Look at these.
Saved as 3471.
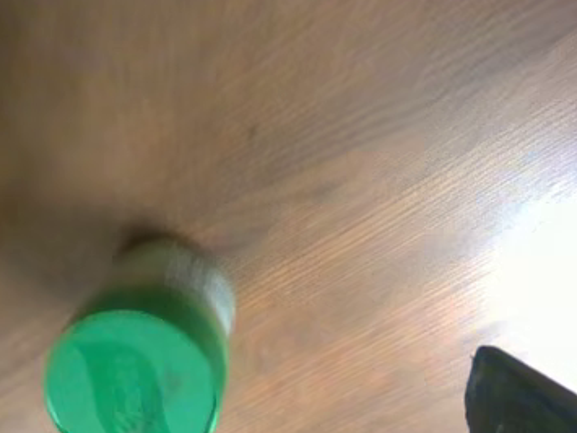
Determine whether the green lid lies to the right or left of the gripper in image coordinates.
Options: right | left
left
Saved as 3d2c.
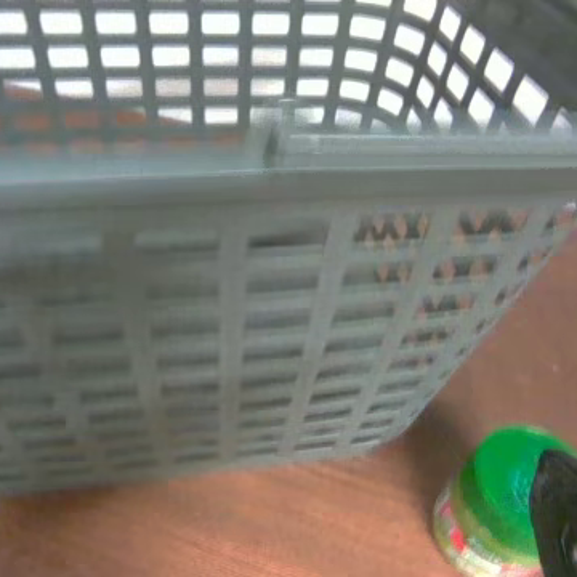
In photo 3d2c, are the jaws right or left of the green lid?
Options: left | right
left
